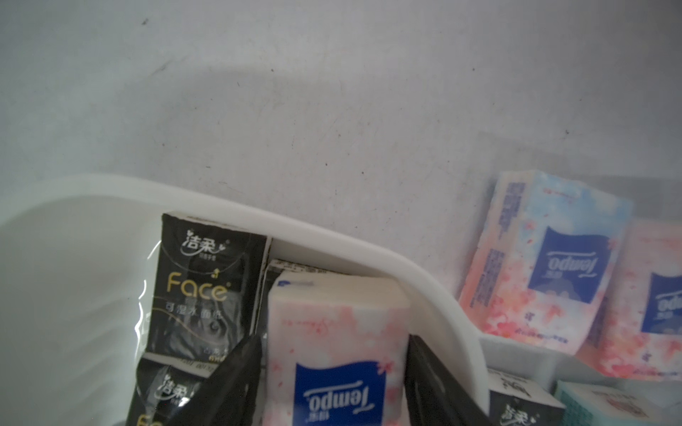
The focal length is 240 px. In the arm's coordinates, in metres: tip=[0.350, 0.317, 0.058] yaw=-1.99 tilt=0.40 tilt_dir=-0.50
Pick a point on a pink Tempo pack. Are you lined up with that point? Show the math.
Pink Tempo pack: at (335, 310)
Spot straight below the gripper: (334, 349)
Offset right in the picture ≈ -0.001 m
Offset up in the picture ≈ 0.024 m
Picture right, in the arm's axes = (cos(yaw), sin(yaw)) = (cos(-1.99), sin(-1.99)) = (-0.407, -0.913)
Picture up, in the arm's axes = (-sin(yaw), cos(yaw)) = (0.913, -0.407)
Move = offset right × picture right + offset up × picture up = -0.001 × (-0.407, -0.913) + 0.024 × (0.913, -0.407) = (0.022, -0.009) m
Goal = tip + move = (0.350, 0.317) + (0.022, -0.009) = (0.372, 0.308) m
Length of the move = √(0.022² + (-0.009)²) = 0.024 m
Lined up (within 0.02 m)? 0.024 ≥ 0.02, so no
